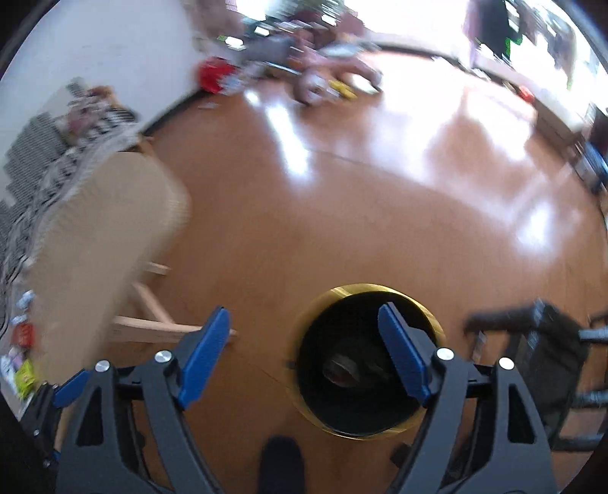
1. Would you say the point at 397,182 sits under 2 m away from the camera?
Yes.
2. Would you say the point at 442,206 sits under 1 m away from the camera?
Yes.
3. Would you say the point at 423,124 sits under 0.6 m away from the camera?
No.
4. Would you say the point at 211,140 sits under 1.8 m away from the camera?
Yes.
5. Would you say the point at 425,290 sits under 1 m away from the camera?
Yes.
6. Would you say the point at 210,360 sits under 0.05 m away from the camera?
No.
